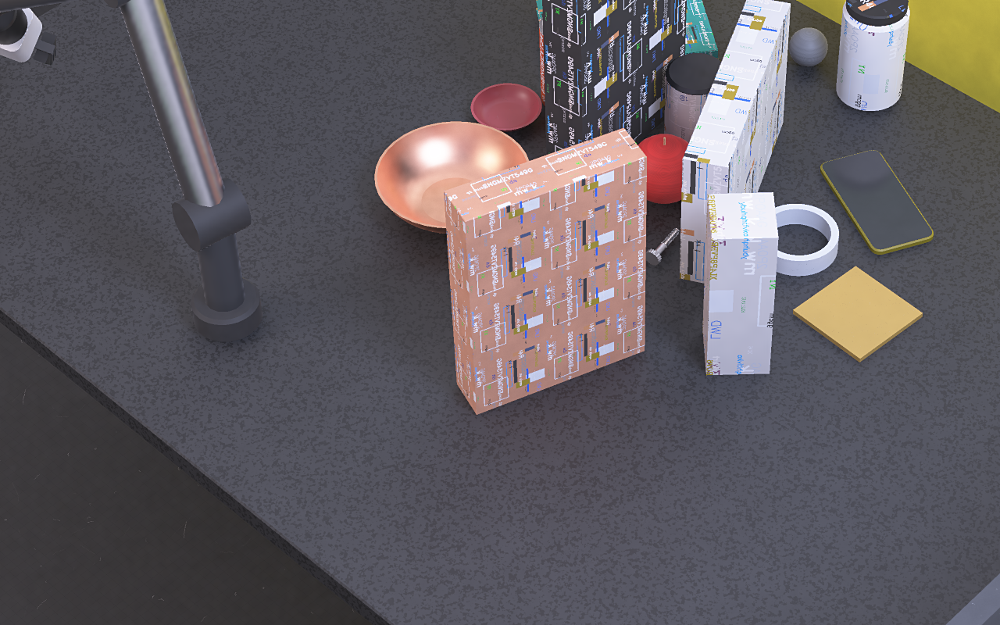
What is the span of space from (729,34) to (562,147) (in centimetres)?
34.4

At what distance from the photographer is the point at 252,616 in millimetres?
3337

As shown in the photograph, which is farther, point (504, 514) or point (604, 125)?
point (604, 125)

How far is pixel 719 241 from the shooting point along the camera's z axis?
8.397ft

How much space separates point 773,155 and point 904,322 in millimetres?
310

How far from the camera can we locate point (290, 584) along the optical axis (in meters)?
3.371

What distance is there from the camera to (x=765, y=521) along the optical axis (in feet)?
8.407

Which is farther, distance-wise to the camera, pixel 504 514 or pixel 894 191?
pixel 894 191

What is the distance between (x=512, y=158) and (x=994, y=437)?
66.2 centimetres

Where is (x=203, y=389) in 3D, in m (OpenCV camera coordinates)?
(-0.325, 0.084, 2.718)

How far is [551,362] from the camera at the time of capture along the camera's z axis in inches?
105.30

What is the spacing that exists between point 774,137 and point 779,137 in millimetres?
26

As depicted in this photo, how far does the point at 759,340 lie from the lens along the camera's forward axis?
2666mm

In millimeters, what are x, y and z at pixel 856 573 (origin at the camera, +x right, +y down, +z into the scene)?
(361, 265, 2511)

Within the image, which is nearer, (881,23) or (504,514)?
(504,514)

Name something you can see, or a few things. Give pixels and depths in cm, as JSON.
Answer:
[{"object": "box", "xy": [548, 269], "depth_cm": 257.2}, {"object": "bowl", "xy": [440, 167], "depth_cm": 294.1}]

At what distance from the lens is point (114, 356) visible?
2.757 m

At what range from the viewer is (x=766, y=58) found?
2.788 m
